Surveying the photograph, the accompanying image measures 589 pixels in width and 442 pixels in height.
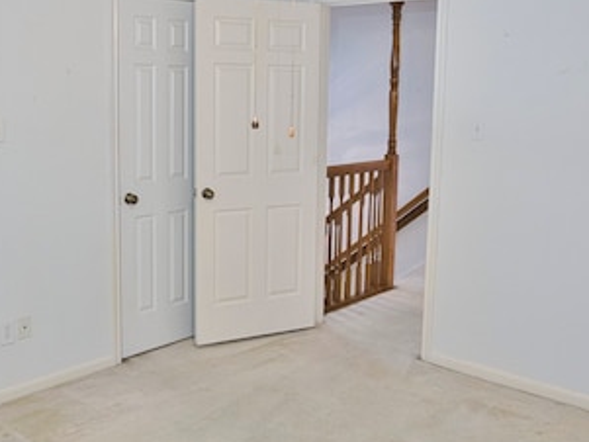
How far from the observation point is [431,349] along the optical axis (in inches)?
148

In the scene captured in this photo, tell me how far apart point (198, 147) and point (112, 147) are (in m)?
0.49

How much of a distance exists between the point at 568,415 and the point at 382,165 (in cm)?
221

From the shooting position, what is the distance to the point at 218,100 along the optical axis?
3712mm

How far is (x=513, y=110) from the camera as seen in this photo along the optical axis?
131 inches

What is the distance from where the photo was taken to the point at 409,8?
19.6 feet

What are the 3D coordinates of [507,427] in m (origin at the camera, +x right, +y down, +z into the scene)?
(0.92, 0.89, 3.08)

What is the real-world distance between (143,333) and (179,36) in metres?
1.63

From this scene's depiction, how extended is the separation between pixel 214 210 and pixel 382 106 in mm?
2956

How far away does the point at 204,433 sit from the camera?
2934 millimetres

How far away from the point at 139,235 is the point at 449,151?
1.69m

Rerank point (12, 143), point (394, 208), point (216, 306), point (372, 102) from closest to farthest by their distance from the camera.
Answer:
point (12, 143)
point (216, 306)
point (394, 208)
point (372, 102)

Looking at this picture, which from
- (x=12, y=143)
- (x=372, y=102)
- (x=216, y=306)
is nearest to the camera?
(x=12, y=143)

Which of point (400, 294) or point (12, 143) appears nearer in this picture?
point (12, 143)

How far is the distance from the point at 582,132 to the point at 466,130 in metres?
0.56

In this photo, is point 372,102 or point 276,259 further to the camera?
point 372,102

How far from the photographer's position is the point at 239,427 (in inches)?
118

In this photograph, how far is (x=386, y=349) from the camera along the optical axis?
395cm

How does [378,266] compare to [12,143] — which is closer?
[12,143]

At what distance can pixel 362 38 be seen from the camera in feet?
20.7

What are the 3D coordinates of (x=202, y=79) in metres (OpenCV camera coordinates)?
(-0.50, -0.76, 3.65)

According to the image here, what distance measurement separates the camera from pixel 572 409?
326 centimetres

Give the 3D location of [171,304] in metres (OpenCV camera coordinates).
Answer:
(-0.70, 0.47, 3.91)
